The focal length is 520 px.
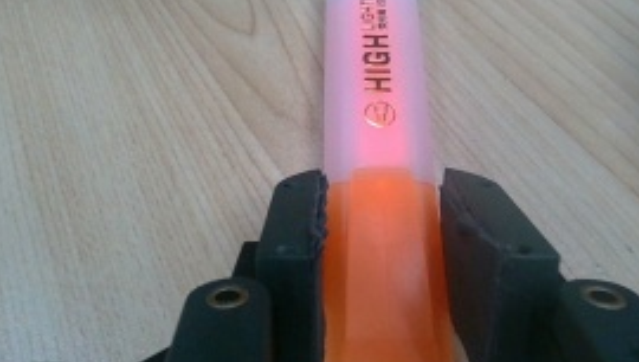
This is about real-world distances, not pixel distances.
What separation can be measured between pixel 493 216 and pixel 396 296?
0.067 feet

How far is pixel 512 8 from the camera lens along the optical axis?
0.152 m

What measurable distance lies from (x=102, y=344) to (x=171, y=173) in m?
0.042

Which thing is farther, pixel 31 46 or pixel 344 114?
pixel 31 46

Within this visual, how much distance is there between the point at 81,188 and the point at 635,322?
0.385 feet

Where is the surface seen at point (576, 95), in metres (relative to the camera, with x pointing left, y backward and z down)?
(-0.068, -0.133, -0.023)

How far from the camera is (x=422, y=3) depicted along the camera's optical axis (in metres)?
0.155

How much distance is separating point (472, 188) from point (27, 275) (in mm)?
96

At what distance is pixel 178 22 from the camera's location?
0.156 m

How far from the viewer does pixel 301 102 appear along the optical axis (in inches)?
5.38

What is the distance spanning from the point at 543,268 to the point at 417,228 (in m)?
0.025

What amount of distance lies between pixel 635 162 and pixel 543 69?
35 millimetres

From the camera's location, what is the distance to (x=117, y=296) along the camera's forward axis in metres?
0.111

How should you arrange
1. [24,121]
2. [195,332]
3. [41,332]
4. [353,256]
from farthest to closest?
[24,121] → [41,332] → [353,256] → [195,332]

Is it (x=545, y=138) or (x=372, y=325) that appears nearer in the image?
(x=372, y=325)

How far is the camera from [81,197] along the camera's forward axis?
0.125 m

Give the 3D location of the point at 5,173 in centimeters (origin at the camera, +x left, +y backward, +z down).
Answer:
(7.8, -13.0, -0.2)

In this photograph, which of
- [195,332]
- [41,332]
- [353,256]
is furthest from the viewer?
[41,332]

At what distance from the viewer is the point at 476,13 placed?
152 millimetres

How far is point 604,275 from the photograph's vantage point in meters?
0.107

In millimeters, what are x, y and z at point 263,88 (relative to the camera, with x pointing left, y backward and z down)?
(15, -140, -25)

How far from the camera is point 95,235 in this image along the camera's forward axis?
119 millimetres

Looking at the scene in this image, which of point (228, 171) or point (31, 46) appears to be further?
point (31, 46)
